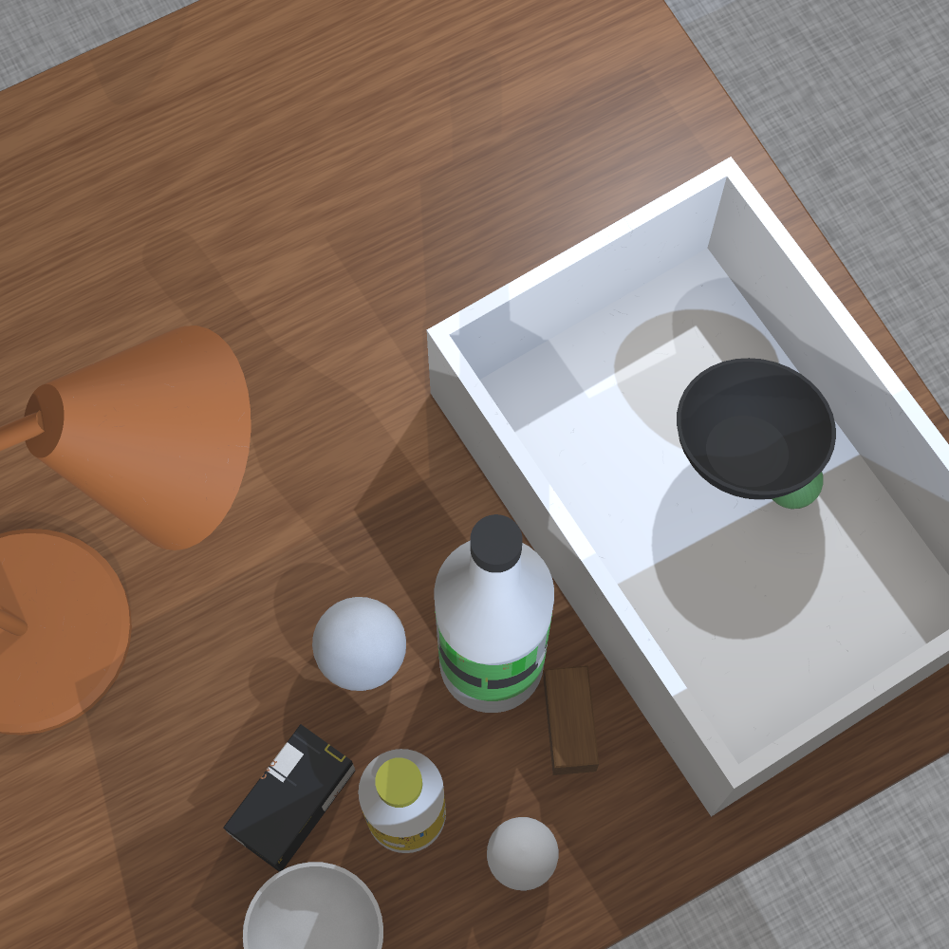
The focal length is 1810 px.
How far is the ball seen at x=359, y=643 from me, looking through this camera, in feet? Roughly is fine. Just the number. 4
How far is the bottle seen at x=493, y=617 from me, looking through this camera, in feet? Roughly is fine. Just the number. 4
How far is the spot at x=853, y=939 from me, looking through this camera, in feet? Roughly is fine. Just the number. 7
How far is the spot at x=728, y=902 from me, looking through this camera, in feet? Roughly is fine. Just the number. 7
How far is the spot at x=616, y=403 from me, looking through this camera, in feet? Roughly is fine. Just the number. 5
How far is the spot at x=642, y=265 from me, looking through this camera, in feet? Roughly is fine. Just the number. 5
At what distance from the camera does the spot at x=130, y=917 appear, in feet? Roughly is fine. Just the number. 4
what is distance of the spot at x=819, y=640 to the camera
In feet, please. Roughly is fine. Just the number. 4
